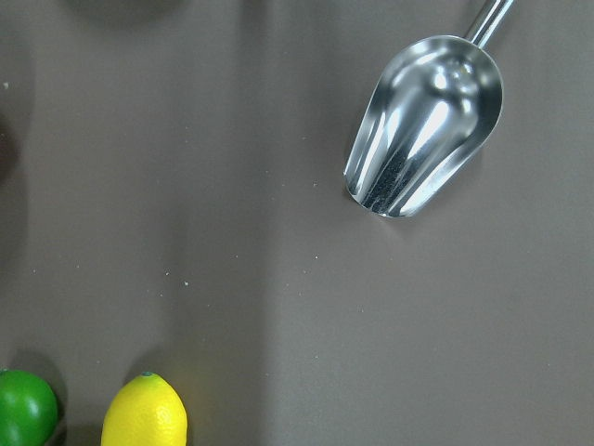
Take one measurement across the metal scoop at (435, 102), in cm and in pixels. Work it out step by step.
Real span: about 9.8 cm
Edges: (381, 75), (492, 131)
Apparent span = sqrt((492 - 381)^2 + (131 - 75)^2) = 124 px
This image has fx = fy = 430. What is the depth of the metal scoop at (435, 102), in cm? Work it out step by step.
Depth = focal length * real span / apparent span = 430 * 9.8 / 124 = 34.0 cm
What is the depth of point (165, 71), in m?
0.389
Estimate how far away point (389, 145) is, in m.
0.356
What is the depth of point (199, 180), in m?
0.386
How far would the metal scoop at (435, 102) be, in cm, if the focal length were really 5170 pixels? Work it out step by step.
Depth = focal length * real span / apparent span = 5170 * 9.8 / 124 = 408.6 cm
